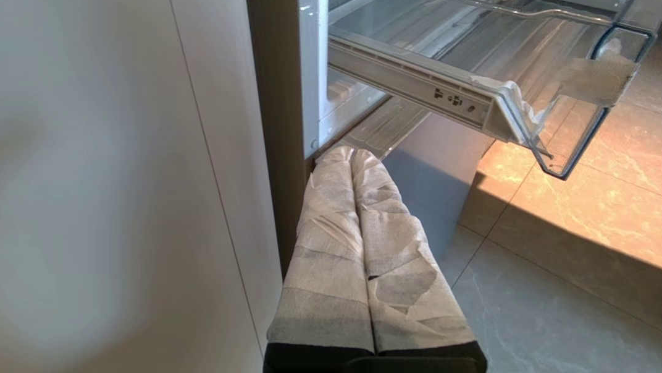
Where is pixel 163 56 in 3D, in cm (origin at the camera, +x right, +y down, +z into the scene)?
(-11.3, -8.7, 26.6)

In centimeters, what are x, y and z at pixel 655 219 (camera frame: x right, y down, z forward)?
(109.6, 11.1, 140.3)

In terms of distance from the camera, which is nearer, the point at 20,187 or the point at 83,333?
the point at 20,187

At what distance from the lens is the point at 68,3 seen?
206 mm

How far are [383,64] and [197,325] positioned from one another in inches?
13.85

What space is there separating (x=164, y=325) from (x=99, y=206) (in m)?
0.182

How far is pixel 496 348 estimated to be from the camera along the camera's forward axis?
3.559ft

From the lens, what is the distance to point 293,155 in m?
0.449

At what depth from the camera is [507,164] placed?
1576 mm

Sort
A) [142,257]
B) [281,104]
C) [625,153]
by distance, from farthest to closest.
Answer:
[625,153] → [281,104] → [142,257]

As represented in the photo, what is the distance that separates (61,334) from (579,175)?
1.685m

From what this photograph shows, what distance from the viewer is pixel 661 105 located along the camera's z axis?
6.103ft

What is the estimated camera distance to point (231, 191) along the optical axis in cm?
39.7

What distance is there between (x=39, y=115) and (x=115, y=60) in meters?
0.053

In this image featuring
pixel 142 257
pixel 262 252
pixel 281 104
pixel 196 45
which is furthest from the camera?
pixel 262 252

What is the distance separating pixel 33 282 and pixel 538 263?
1.325 m

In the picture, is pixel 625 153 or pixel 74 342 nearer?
pixel 74 342

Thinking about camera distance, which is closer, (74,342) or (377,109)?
(74,342)

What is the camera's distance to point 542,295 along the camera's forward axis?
119.8 centimetres

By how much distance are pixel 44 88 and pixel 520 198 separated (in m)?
1.497

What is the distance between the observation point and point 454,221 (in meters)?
1.125

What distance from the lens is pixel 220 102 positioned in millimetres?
329

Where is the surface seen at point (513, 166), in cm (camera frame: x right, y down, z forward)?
(69.3, -7.6, 156.6)
